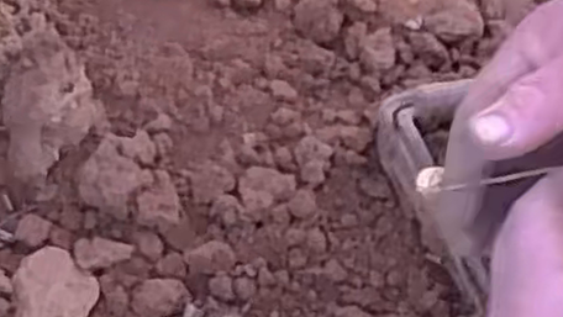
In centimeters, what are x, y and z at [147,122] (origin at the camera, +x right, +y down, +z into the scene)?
(-8.2, -2.2, 53.6)

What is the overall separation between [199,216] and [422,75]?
161 millimetres

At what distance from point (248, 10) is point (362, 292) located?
0.619ft

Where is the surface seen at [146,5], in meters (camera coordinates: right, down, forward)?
(-0.087, -0.098, 0.564)

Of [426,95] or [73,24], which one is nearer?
[426,95]

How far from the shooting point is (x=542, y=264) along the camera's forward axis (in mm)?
308

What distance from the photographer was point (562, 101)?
31.1cm

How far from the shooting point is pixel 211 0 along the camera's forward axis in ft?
1.855

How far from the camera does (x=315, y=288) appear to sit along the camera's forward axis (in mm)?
526

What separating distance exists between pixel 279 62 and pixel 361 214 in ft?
0.351

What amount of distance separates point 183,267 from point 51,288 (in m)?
0.080

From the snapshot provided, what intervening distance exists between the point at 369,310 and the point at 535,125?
0.233 metres

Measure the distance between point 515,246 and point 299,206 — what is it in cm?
21.5

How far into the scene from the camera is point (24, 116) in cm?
47.7

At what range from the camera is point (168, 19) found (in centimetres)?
56.0

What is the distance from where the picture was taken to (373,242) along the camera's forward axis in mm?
533

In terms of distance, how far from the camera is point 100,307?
52.3 cm

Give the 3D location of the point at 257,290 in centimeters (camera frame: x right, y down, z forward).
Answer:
(-1.4, 7.7, 51.8)

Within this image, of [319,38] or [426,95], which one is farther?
[319,38]

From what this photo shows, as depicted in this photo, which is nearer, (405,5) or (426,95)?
(426,95)

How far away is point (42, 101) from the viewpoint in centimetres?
47.4
